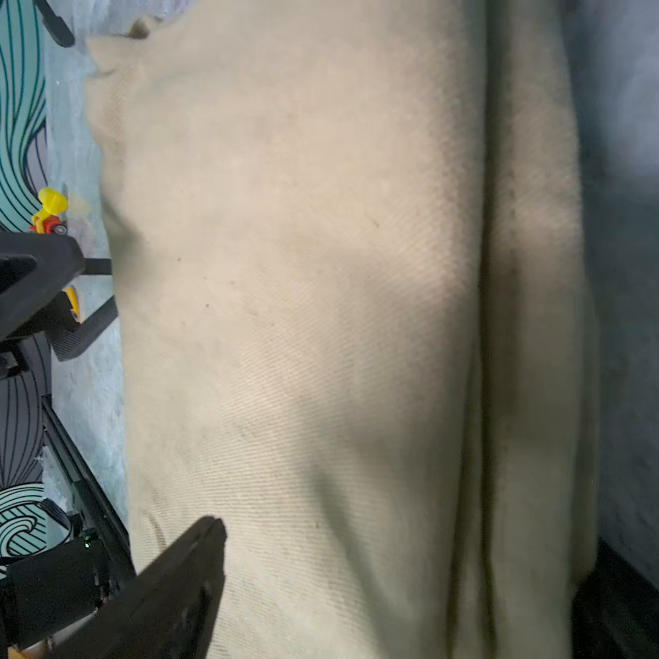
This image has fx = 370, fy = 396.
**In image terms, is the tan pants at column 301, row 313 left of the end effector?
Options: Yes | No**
Yes

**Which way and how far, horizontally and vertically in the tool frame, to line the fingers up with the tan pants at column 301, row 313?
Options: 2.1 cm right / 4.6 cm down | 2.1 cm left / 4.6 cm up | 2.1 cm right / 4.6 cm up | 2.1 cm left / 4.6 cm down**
2.1 cm left / 4.6 cm up

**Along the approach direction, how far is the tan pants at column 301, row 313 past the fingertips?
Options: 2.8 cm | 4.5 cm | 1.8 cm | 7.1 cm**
2.8 cm

